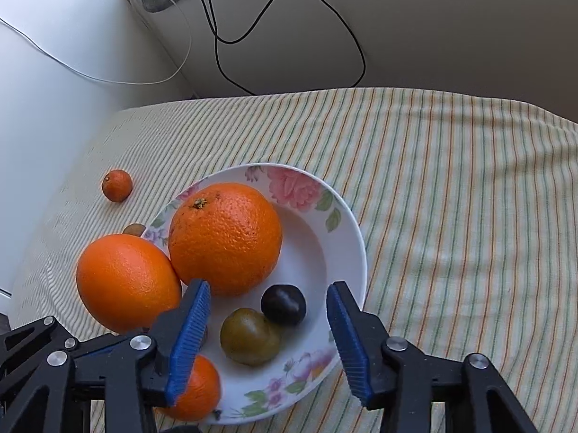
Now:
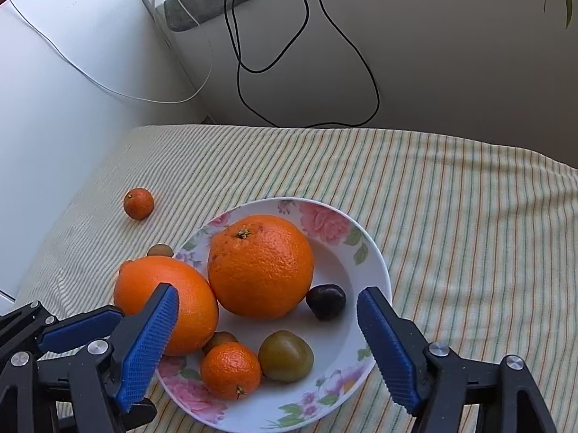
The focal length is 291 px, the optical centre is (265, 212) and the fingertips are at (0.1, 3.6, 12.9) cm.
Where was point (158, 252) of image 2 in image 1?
[129, 232]
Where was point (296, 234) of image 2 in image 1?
[258, 201]
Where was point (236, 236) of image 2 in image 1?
[193, 206]
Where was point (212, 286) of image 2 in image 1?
[172, 262]
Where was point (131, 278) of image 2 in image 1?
[90, 259]
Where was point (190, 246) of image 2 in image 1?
[159, 223]
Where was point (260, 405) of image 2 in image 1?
[224, 391]
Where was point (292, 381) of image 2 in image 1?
[258, 365]
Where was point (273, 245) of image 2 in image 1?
[229, 214]
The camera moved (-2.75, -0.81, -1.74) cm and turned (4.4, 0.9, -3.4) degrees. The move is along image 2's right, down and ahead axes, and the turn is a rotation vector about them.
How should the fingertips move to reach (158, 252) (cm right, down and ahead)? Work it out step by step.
In image 1: (129, 232)
Lens distortion: too large to triangulate
Depth ≈ 26.4 cm
Right of the camera ≈ -10.2 cm
Down from the camera ≈ 3.8 cm
Offset = (right, down, depth) − fingertips = (-10.2, 3.8, 26.4) − (0.1, 3.6, 12.9) = (-10.3, 0.2, 13.5) cm
Would closing now pinch that exact spot? no
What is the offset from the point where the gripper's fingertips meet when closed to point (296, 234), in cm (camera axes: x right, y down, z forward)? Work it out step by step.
In image 1: (258, 201)
Lens distortion: small
Corrected for the turn = (258, 201) rotated by (-4.4, -0.9, 3.4) degrees = (253, 223)
Disparity in x = 253 − 296 = -43 px
Pixels from centre = 253 − 265 = -12 px
Depth = (focal length × move right − pixels from centre × move ahead) / disparity = (291 × (-2.75) − (-12) × (-1.74)) / (-43) = (-800.25 − 20.88) / (-43) = -821.13 / (-43) = 19.1 cm
Right of the camera = (x − centre x) × depth / focal length = (296 − 265) × 19.1 / 291 = 2.0 cm
Down from the camera = (y − centre y) × depth / focal length = (234 − 212) × 19.1 / 291 = 1.4 cm
Offset = (right, down, depth) − fingertips = (2.0, 1.4, 19.1) − (0.1, 3.6, 12.9) = (1.9, -2.2, 6.2) cm
Would closing now pinch that exact spot? no
